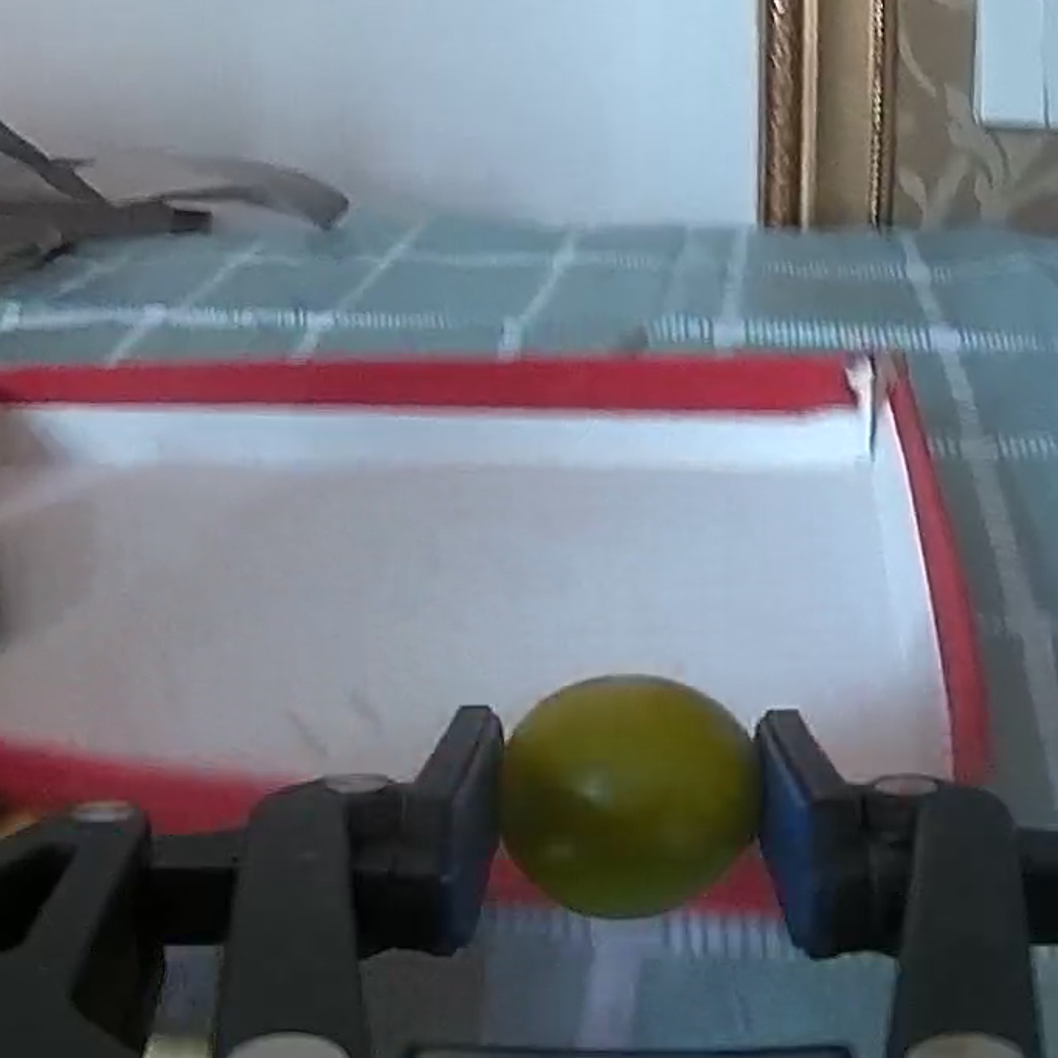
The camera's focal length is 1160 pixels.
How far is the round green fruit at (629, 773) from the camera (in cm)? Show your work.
Actual size ≈ 2.8 cm
Edges: (629, 675), (629, 919)
Size in the image = 919 - 675 = 244 px
Depth = focal length * actual size / size in the image = 1160 * 2.8 / 244 = 13.3 cm
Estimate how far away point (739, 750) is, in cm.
12.8
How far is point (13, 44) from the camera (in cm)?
79.7
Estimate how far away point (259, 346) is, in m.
0.479
